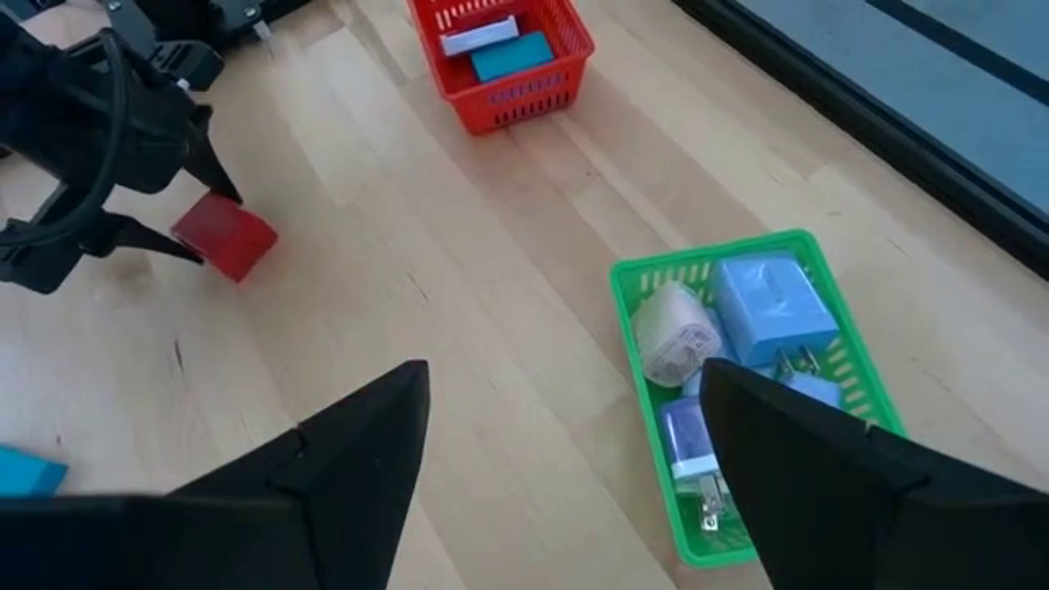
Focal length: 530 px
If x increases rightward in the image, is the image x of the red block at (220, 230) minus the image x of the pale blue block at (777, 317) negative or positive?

negative

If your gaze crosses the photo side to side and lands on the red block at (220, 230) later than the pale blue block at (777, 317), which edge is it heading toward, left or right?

left

